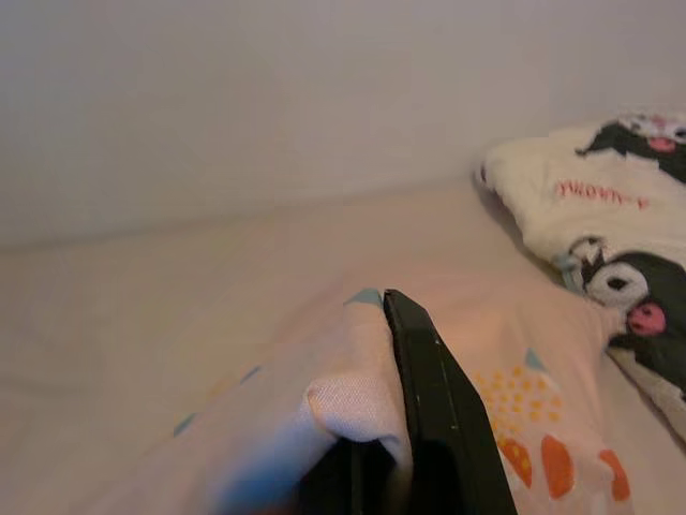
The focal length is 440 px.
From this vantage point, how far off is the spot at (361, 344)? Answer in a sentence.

From where the picture was taken, the spot at (361, 344) is about 0.079 m away.

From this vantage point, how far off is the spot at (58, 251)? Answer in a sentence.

From where the picture was taken, the spot at (58, 251) is about 0.872 m away.

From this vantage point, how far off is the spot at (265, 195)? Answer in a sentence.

From where the picture was taken, the spot at (265, 195) is about 0.876 m away.

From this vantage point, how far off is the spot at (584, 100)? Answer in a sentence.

From where the picture was taken, the spot at (584, 100) is about 0.841 m away.

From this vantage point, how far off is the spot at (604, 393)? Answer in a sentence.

From where the picture was taken, the spot at (604, 393) is about 0.492 m away.

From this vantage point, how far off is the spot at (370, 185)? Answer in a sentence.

From where the picture was taken, the spot at (370, 185) is about 0.887 m away.

